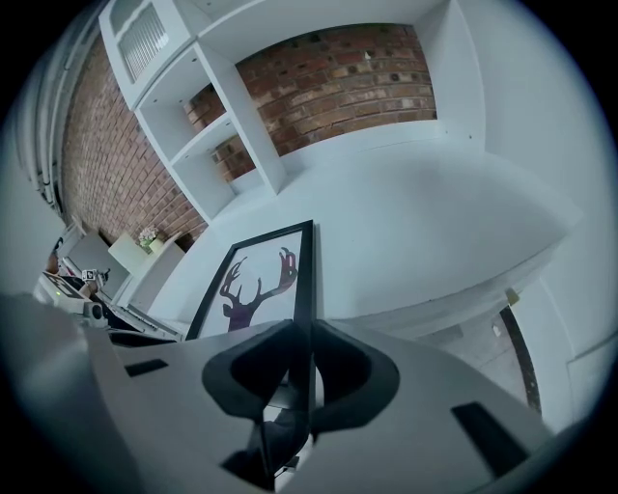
Input: closer one? point (223, 179) / point (324, 348)
Output: Point (324, 348)
Input: Depth estimate for point (376, 123), please. Give it in centimeters.
Output: 46.6 cm
Input: Of the two, point (186, 303) and point (227, 327), which is closest to the camera?
Output: Point (227, 327)
